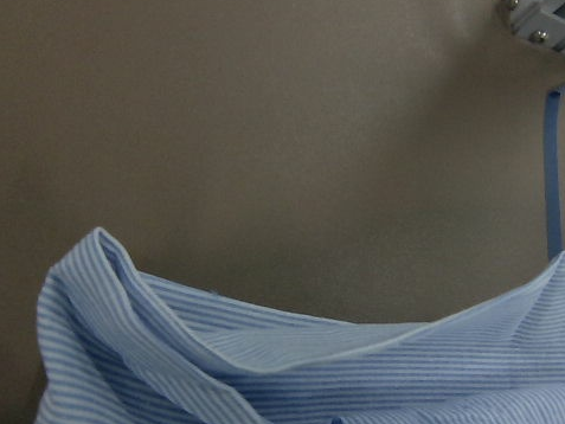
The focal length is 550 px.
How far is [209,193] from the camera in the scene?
0.229 meters

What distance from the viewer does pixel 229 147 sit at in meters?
0.239

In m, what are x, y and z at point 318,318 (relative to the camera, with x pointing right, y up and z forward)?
(0.014, -0.041, 0.212)

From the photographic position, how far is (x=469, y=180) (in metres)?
0.278

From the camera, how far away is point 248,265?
0.223 meters

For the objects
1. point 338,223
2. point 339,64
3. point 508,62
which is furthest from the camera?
point 508,62

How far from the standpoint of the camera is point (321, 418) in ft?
0.646

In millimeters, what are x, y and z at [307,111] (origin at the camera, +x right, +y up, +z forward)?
(12, 46, 259)

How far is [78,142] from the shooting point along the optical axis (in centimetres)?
21.8

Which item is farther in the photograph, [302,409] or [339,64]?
[339,64]

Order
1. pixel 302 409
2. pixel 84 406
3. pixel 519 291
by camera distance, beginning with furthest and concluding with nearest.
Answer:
pixel 519 291 > pixel 302 409 > pixel 84 406

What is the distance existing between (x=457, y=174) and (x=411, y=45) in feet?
0.248

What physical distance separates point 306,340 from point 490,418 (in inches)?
3.14

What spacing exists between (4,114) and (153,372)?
0.114 meters

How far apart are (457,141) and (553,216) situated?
0.222 ft

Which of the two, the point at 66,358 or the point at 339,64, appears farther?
the point at 339,64

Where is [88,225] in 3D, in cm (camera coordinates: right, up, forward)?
(-7.1, -0.5, 20.8)

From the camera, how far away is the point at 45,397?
15.8cm

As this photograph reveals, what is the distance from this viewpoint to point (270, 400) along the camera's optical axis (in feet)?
0.625

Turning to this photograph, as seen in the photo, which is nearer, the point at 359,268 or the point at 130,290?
the point at 130,290

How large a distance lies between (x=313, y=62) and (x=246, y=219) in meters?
0.090

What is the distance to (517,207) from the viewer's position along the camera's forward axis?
282 mm

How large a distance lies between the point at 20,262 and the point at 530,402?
0.659 ft
